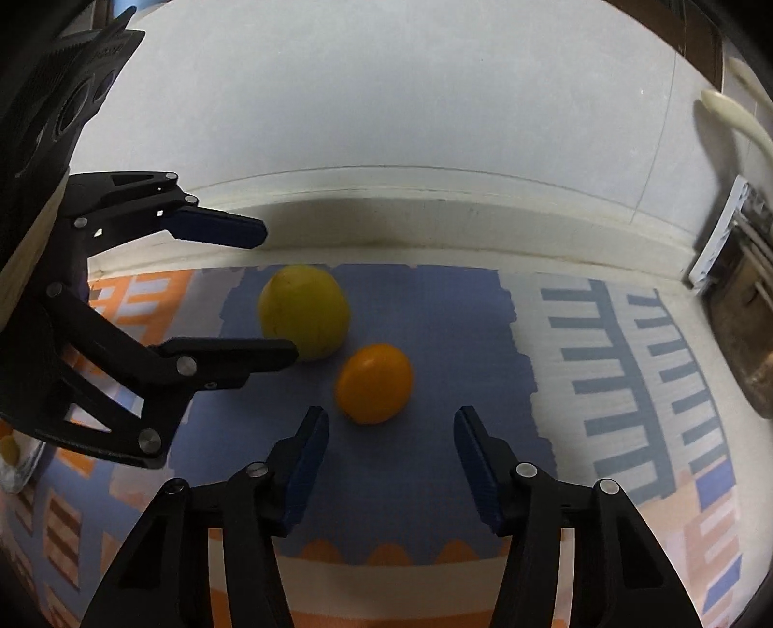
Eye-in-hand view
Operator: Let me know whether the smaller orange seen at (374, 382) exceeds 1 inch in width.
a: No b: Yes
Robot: b
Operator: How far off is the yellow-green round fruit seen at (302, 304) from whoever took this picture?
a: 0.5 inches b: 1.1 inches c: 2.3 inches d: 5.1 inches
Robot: d
